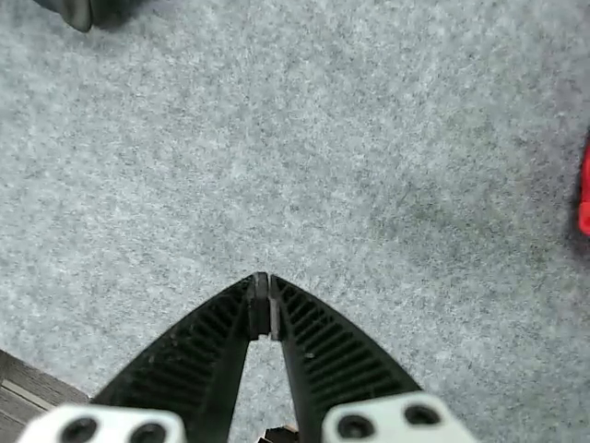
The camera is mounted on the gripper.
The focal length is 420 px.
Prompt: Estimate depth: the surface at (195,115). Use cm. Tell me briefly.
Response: It's 20.5 cm away.

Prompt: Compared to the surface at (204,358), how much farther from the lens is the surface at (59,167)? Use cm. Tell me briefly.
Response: It's 12.4 cm farther away.

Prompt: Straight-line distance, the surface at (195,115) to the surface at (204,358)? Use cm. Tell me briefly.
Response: Close to 13.9 cm.

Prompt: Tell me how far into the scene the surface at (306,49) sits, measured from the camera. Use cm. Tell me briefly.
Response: Looks like 19.1 cm.

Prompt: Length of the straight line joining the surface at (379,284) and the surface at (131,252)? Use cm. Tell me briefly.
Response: Around 13.3 cm.

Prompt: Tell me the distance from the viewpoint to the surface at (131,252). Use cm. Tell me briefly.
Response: The surface at (131,252) sits about 22.7 cm away.

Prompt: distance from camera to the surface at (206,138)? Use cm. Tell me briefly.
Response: About 20.7 cm.

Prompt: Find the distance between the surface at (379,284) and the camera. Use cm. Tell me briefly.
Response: The surface at (379,284) sits about 21.5 cm away.

